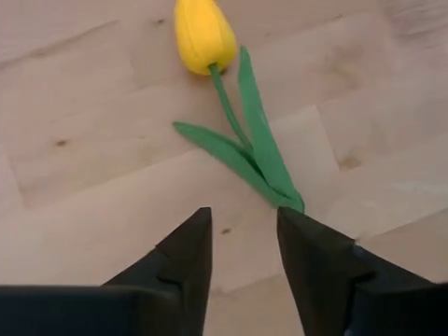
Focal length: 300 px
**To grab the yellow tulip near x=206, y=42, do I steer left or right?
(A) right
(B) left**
(B) left

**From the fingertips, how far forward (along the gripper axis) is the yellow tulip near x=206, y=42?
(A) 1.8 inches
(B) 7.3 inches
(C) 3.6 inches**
(C) 3.6 inches

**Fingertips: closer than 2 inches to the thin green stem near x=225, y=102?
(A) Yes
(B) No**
(B) No

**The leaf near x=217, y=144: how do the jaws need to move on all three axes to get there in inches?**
left by 0.3 inches, up by 0.2 inches, forward by 3.6 inches

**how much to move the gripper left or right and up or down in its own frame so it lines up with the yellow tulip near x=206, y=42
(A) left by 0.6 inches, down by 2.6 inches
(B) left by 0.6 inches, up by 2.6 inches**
(B) left by 0.6 inches, up by 2.6 inches

